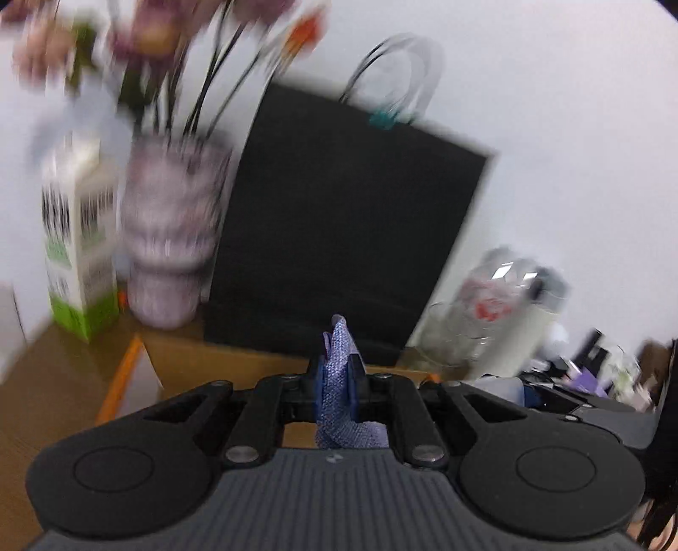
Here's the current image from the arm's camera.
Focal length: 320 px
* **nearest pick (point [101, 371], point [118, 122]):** Point [101, 371].
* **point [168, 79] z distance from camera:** 20 cm.
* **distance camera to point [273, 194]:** 31 cm.
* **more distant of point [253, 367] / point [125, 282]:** Point [125, 282].
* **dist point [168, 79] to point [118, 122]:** 23 cm.
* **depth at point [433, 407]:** 9 cm.
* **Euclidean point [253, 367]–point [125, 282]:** 25 cm.
